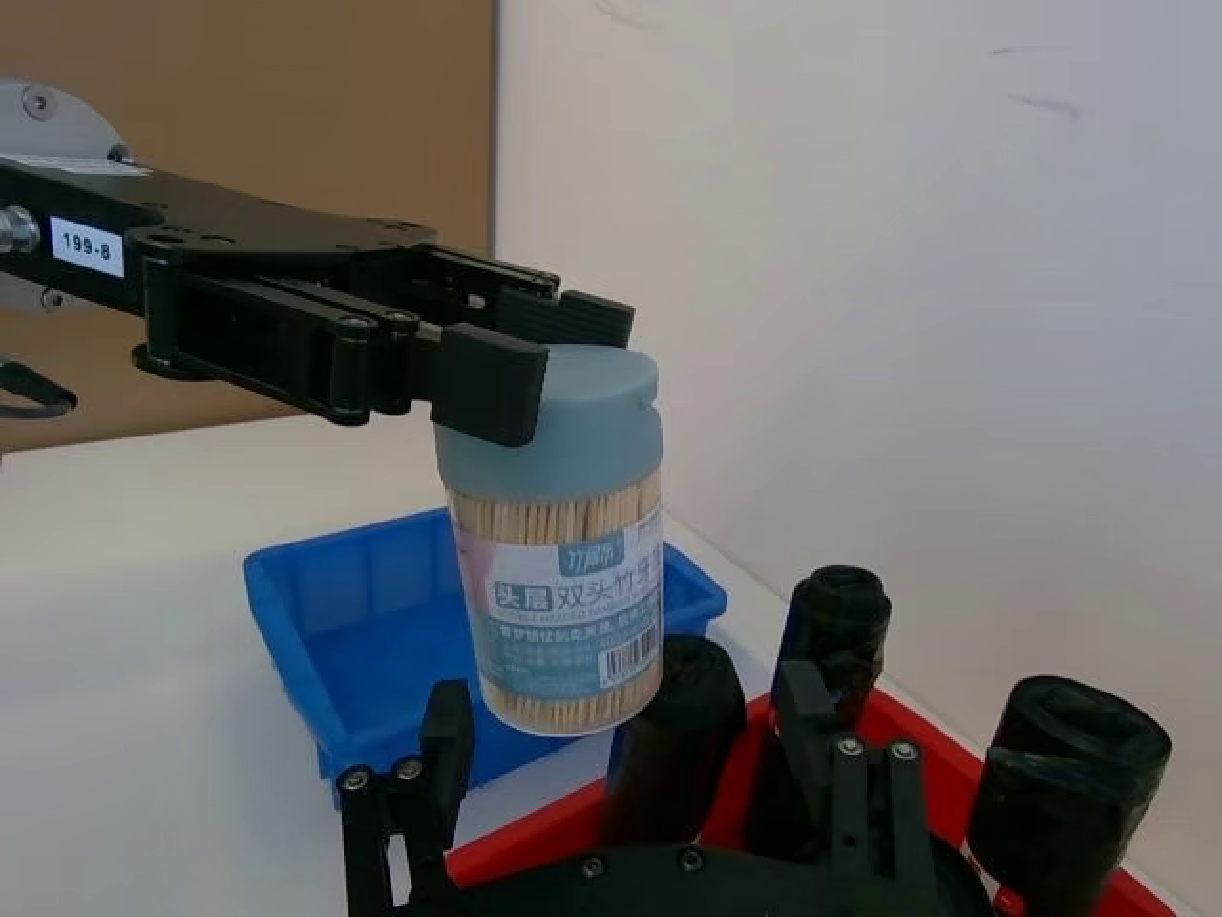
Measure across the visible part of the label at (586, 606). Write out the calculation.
Actual size ≈ 4.3 cm
Edge pixels: (473, 619), (661, 599)
Apparent size = √((661 − 473)² + (619 − 599)²) = 189 px
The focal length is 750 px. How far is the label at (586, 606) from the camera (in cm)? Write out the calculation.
Depth = focal length × actual size ÷ apparent size = 750 × 4.3 ÷ 189 = 17.1 cm
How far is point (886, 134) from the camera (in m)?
0.432
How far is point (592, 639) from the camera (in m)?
0.164
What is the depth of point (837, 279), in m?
0.481
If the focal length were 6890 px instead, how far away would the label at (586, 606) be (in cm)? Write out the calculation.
Depth = focal length × actual size ÷ apparent size = 6890 × 4.3 ÷ 189 = 156.8 cm
